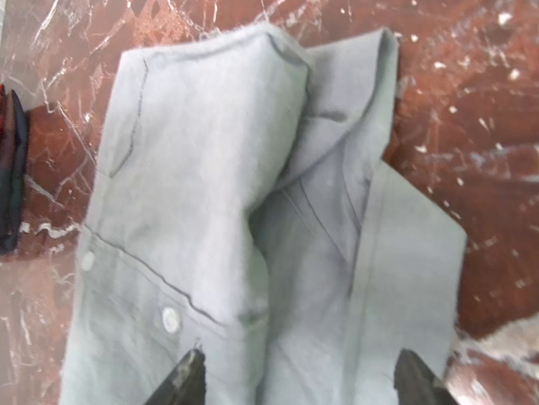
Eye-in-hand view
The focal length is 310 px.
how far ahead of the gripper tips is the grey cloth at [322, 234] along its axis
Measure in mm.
The forward offset of the grey cloth at [322, 234] from the gripper's fingertips along the gripper's pointing direction is 79 mm.
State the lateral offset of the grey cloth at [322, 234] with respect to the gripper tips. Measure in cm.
For the fingers to line up with the grey cloth at [322, 234], the hand should shift 1.5 cm to the right.
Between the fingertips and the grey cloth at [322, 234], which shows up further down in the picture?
In the picture, the fingertips appear further down.
